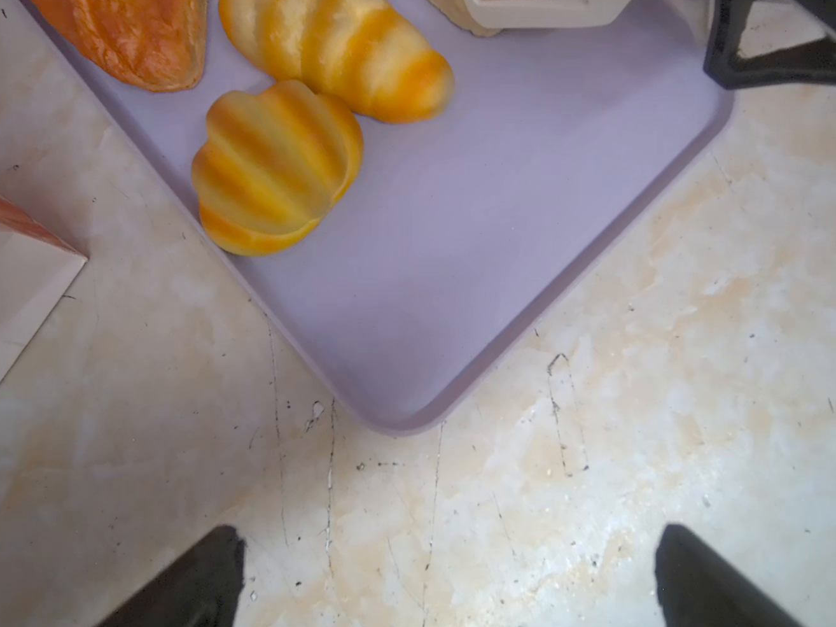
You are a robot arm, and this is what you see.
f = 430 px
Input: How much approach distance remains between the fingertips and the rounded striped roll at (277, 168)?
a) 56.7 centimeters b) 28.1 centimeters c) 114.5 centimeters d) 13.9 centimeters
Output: d)
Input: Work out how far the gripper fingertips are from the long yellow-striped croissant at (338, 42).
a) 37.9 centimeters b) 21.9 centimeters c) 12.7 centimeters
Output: b)
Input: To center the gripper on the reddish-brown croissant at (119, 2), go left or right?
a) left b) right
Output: a)
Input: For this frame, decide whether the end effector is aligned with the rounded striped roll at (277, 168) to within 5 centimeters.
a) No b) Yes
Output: a)
